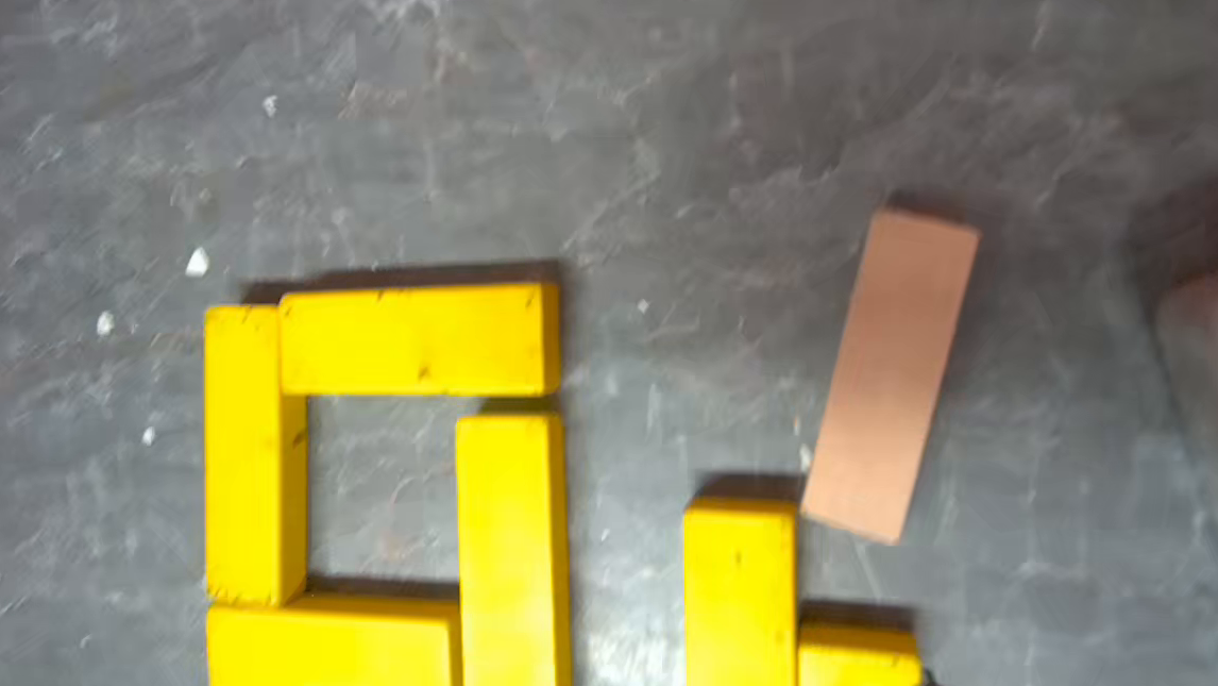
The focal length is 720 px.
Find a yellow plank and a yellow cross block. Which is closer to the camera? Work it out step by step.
Yellow plank: at (255, 422), depth ≈ 23.7 cm
Yellow cross block: at (510, 449), depth ≈ 21.0 cm
Compare the depths: 21.0 < 23.7
Closer: yellow cross block
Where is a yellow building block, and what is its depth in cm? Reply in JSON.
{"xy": [737, 533], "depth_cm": 19.2}
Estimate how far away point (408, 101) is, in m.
0.236
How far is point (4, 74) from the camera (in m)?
0.287
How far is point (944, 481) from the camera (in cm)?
19.2
